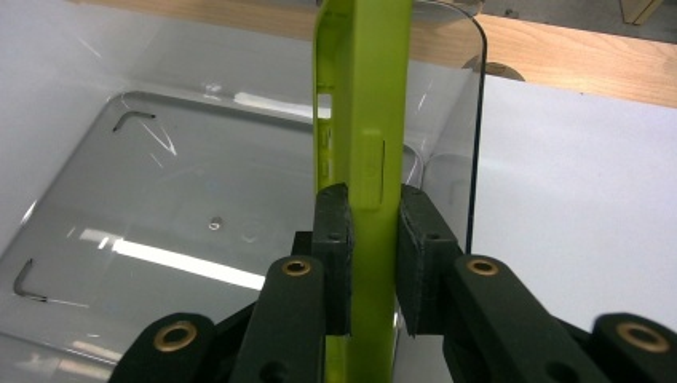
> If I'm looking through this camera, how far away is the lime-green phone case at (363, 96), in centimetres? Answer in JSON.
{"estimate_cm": 7.5}
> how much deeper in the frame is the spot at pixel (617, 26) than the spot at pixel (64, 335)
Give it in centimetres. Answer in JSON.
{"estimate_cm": 104.2}
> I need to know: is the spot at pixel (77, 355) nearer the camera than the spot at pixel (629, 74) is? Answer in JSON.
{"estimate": true}
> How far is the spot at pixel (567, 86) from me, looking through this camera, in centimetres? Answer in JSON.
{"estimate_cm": 27.7}
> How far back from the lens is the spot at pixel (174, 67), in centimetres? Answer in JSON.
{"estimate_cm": 26.0}
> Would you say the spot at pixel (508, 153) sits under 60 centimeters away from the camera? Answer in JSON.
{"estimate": true}
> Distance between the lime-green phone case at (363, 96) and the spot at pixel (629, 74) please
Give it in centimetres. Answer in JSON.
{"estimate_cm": 32.3}
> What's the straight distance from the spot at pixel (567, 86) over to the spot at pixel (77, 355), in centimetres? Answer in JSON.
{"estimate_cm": 37.2}
